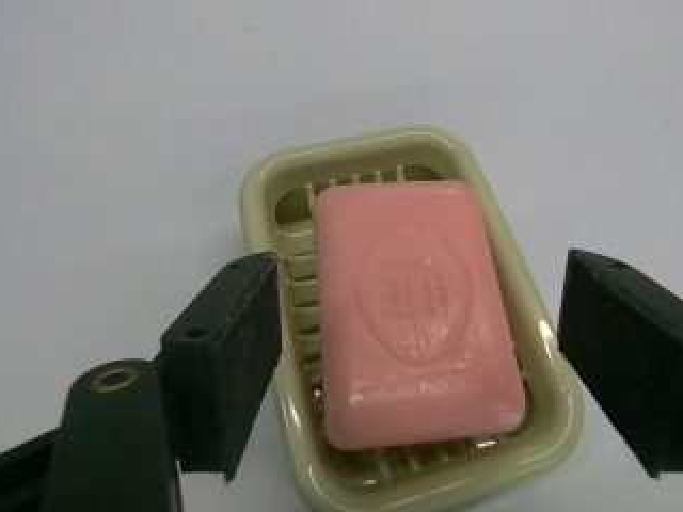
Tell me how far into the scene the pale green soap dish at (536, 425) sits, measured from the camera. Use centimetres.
Around 12.8 centimetres.
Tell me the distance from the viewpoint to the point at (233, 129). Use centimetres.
Around 21.0 centimetres.
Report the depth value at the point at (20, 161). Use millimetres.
Around 204 millimetres.
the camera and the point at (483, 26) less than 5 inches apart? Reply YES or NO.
NO.
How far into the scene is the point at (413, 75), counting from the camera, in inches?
Around 8.8 inches.
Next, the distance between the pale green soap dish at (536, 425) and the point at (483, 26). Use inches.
Around 8.0 inches.
